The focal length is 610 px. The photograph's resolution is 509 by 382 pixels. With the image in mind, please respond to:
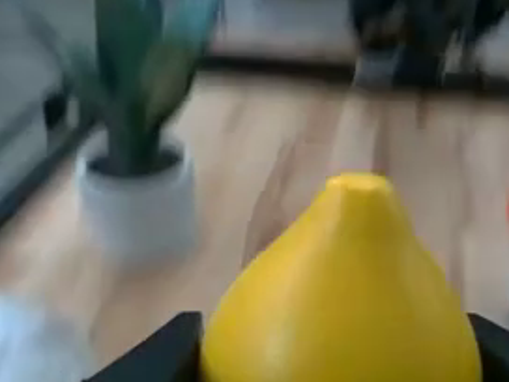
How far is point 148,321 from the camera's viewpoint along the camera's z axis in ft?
1.52

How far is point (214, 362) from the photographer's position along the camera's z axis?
0.09 m

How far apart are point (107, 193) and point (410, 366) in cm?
41.2

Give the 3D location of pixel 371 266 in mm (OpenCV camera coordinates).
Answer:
(16, 11, 83)

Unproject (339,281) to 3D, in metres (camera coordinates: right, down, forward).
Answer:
(0.012, 0.013, 0.083)

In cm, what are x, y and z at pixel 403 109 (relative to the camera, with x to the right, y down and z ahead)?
(18.1, -9.8, 74.0)

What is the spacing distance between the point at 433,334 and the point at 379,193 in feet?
0.07

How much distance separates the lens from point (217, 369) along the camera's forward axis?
0.09 metres

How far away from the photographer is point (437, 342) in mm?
81

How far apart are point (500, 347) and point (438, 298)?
13 mm

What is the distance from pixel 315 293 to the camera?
83 millimetres

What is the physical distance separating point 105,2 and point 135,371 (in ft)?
1.15

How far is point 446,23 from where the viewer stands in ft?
1.94

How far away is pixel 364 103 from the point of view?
0.76m

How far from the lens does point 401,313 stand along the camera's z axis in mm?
81

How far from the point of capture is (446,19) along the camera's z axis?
0.59m
